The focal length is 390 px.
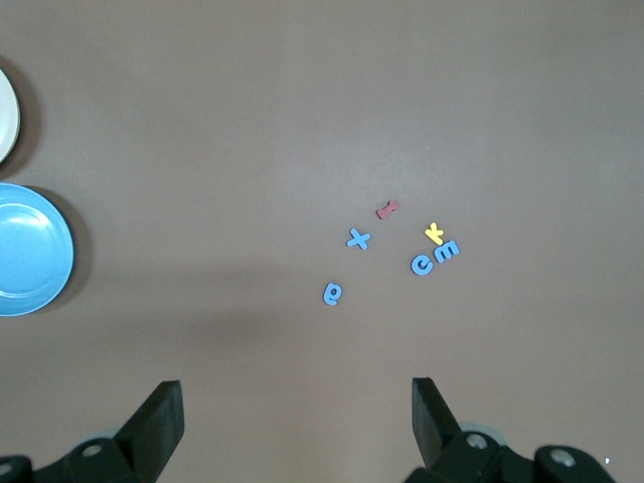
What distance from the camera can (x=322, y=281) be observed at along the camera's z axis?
620 millimetres

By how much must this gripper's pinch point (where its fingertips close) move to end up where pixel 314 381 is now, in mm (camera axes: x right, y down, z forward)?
(-5, 166, 470)

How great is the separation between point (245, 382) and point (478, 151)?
0.524 meters

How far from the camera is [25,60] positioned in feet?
1.880

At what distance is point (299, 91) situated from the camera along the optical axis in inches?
23.26

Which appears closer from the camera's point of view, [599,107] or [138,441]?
[138,441]

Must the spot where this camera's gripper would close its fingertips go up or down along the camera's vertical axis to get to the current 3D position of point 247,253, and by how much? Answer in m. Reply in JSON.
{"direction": "up", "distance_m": 0.044}

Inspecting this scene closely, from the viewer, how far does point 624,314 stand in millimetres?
641

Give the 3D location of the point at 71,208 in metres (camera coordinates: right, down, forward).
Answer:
(-0.389, -0.053, 0.595)

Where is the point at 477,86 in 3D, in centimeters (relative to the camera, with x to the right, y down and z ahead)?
(23.7, -24.3, 59.9)

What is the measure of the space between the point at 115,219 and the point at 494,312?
24.45 inches

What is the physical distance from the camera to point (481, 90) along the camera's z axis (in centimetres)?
60.0

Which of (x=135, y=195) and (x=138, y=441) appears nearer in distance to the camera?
(x=138, y=441)

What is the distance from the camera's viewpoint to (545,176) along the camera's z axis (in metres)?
0.616

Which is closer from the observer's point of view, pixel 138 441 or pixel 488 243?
pixel 138 441

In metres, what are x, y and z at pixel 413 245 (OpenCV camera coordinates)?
(0.141, 0.003, 0.620)

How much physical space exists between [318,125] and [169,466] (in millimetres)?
605

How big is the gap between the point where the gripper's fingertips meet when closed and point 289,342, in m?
0.476

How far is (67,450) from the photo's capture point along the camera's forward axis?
0.628 meters

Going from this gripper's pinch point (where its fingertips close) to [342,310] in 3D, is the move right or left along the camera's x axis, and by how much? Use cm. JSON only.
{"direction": "right", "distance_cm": 4.0}

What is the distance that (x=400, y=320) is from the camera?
2.066ft

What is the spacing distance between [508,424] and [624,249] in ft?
1.138

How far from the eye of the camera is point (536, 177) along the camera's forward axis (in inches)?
24.24

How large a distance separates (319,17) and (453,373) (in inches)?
23.63

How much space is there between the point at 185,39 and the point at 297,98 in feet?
0.615
